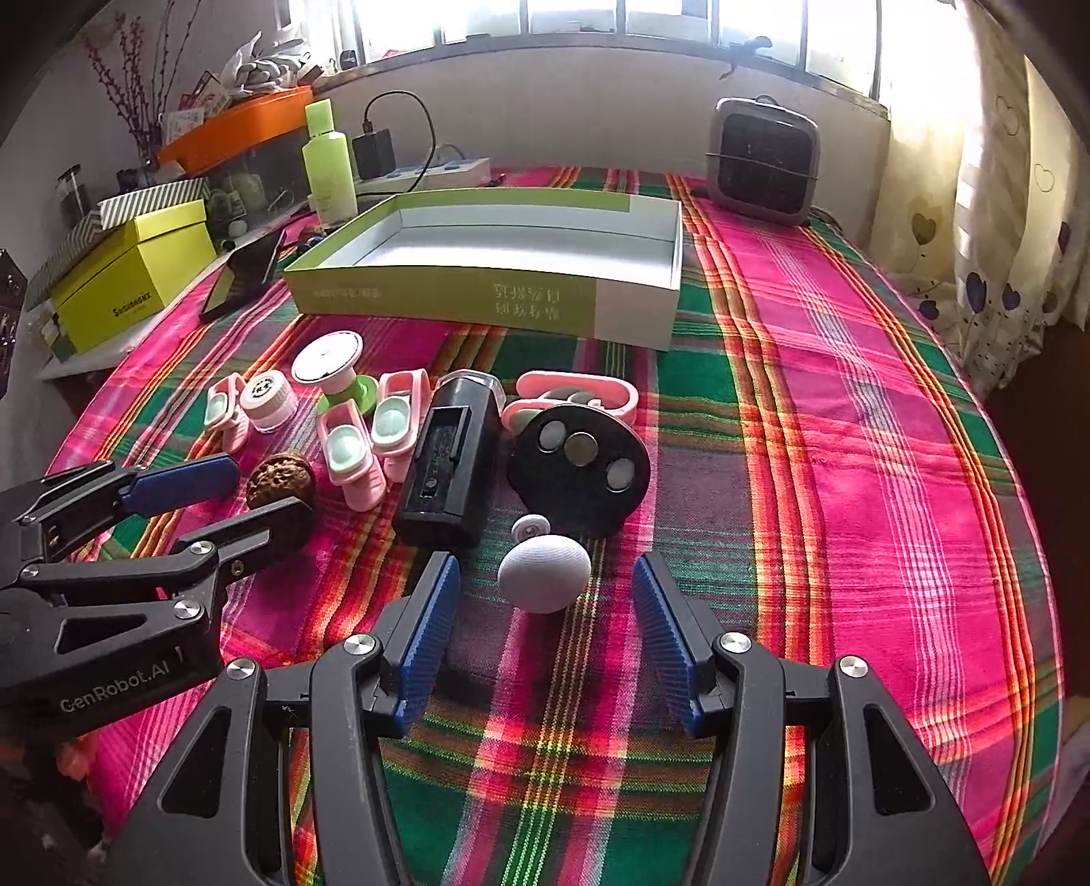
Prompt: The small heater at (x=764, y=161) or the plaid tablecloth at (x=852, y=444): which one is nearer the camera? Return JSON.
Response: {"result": "plaid tablecloth"}

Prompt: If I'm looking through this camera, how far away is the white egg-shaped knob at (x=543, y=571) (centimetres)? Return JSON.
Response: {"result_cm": 10.7}

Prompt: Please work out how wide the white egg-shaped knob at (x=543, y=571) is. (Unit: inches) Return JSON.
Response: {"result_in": 0.9}

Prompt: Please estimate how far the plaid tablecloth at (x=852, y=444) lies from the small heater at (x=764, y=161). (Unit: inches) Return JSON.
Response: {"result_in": 13.0}

